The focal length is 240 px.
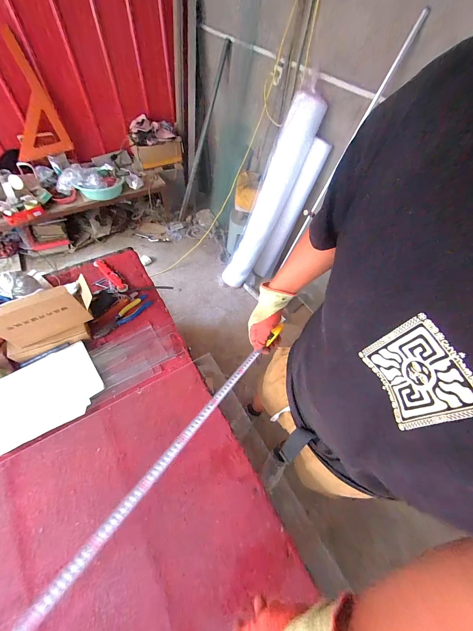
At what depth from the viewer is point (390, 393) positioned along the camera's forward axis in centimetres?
25.1

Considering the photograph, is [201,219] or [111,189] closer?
[111,189]

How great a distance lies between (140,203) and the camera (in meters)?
2.276

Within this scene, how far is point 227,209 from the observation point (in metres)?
2.129

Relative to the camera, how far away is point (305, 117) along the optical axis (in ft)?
4.358

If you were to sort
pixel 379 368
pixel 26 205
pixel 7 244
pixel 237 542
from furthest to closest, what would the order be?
1. pixel 7 244
2. pixel 26 205
3. pixel 237 542
4. pixel 379 368

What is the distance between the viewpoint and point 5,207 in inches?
64.86

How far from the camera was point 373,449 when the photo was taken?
267 millimetres

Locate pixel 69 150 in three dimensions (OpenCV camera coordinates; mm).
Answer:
(-1371, -1356, 1950)

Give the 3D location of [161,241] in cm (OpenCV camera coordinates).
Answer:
(-68.6, -67.9, 217.0)

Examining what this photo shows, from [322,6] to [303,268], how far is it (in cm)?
148.8

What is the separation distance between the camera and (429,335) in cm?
21.0

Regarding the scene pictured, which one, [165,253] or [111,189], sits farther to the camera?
[165,253]

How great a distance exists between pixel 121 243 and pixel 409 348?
2.412 metres

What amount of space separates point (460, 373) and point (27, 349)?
33.96 inches

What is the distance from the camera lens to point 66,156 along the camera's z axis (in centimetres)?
194.8

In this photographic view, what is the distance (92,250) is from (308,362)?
7.664 feet

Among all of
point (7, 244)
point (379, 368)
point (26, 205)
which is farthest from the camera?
point (7, 244)

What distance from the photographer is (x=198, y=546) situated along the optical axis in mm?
476

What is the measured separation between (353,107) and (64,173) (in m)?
1.939

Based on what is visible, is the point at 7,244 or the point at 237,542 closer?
the point at 237,542

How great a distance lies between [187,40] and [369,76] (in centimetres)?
128.3

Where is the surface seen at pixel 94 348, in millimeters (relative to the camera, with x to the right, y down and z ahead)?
(-409, 95, 684)
